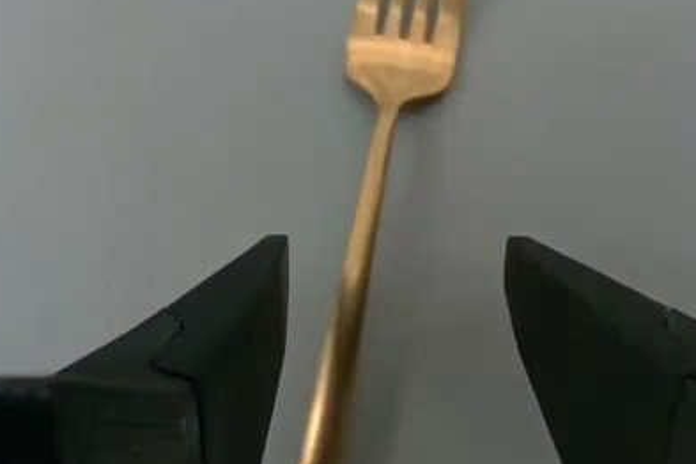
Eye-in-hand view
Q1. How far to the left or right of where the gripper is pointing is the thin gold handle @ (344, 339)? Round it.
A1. 1 cm left.

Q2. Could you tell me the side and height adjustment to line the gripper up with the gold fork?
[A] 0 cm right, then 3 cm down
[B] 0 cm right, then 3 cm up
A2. [B]

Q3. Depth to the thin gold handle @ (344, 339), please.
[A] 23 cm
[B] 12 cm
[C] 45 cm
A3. [B]

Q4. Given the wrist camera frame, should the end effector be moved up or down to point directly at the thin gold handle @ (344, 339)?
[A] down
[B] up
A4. [A]

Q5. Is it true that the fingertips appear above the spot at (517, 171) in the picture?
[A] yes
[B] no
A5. [B]

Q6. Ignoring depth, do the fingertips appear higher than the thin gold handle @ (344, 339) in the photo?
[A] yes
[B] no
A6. [A]

